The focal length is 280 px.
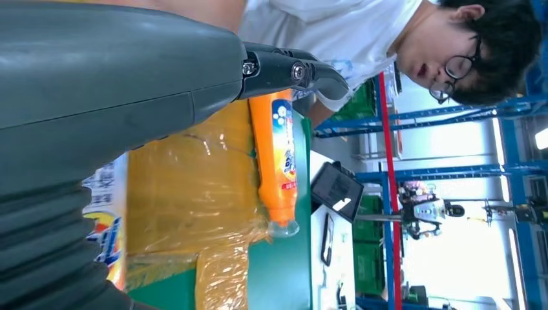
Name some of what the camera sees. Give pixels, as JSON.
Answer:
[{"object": "Tide label", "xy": [107, 220]}]

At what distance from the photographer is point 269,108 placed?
1.699 ft

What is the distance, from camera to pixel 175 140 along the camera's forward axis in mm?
371

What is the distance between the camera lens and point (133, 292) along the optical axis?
0.988 feet
